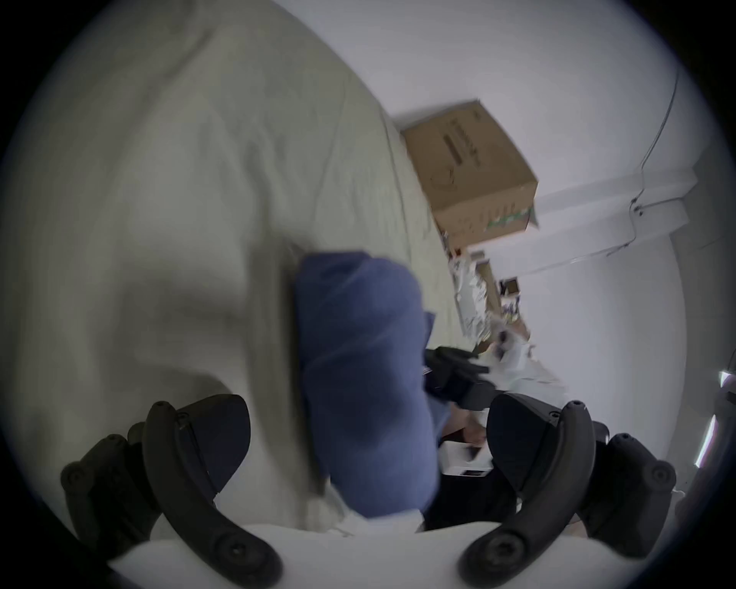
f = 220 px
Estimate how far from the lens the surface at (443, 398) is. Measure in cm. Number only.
21.7

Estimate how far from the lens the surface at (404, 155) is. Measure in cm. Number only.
71.6

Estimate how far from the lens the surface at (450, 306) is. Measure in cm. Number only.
65.5

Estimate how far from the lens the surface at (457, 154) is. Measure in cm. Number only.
80.4

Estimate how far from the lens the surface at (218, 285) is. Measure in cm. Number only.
9.2

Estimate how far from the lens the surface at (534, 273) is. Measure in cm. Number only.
259.9

